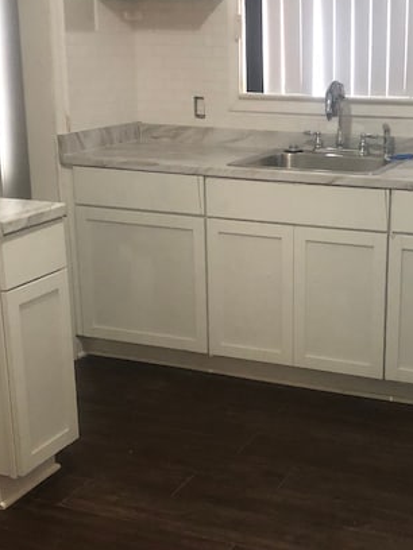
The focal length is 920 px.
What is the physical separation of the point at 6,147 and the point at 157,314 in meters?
1.16

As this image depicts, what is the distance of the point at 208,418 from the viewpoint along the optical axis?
357 cm

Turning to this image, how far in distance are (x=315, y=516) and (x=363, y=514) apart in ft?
0.50

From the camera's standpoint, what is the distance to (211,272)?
387cm

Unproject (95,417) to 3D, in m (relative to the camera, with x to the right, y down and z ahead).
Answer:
(-0.43, 0.55, 3.62)

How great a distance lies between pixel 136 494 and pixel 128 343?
127cm

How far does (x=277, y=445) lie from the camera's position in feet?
10.9

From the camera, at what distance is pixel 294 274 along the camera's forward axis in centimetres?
368

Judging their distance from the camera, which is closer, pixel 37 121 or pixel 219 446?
pixel 219 446

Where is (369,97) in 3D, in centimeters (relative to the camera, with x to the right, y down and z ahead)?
(71, -78, 401)

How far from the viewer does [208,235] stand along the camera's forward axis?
383cm

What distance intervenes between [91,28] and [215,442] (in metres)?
1.97

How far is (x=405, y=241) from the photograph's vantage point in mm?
3423

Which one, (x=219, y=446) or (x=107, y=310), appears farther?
(x=107, y=310)

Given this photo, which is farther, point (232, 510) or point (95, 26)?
point (95, 26)

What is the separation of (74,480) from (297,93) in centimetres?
205

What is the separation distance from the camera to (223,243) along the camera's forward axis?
381cm

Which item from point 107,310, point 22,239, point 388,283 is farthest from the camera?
point 107,310

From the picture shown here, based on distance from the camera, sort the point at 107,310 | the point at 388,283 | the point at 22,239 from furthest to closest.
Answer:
1. the point at 107,310
2. the point at 388,283
3. the point at 22,239

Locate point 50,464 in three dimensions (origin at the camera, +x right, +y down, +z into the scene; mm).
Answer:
(-526, 644, 3166)

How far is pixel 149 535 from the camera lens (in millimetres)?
2748

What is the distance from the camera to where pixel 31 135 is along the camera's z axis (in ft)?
13.5

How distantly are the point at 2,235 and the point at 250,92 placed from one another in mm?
1906
